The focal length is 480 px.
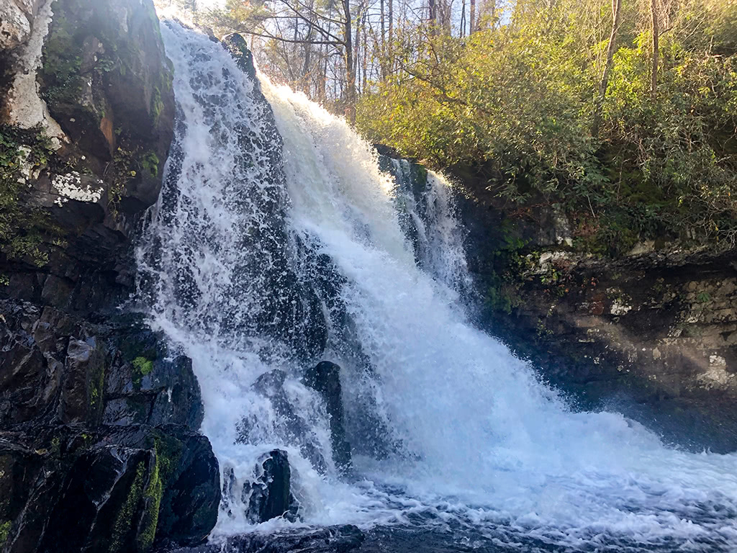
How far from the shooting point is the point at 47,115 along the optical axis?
5.45 m

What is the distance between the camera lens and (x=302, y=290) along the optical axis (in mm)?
7609

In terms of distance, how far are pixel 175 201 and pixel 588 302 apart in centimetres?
816

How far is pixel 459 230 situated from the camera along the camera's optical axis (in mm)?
10383

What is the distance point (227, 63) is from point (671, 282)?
9.68 meters

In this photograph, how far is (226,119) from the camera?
812cm

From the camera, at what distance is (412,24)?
43.9ft

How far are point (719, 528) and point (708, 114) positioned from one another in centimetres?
747

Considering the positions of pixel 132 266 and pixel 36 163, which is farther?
pixel 132 266

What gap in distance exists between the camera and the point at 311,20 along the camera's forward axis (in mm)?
16734

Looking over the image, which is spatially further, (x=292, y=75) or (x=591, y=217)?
(x=292, y=75)

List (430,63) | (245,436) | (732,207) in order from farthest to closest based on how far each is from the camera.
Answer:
(430,63) → (732,207) → (245,436)

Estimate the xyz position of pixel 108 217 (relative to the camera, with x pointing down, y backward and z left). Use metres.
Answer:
(-0.73, -5.99, 3.24)

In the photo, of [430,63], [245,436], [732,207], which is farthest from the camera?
[430,63]

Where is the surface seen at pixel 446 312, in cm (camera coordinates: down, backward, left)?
(67, -900, -146)

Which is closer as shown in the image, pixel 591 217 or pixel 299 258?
pixel 299 258

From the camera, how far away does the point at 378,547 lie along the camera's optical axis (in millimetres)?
4953

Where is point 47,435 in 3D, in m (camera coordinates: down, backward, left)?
(1.32, -3.98, 2.66)

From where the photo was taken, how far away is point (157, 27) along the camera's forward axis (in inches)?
281

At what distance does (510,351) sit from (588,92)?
569 centimetres

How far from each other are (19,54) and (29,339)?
3.26 meters

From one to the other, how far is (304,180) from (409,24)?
6.69 m

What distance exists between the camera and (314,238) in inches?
320
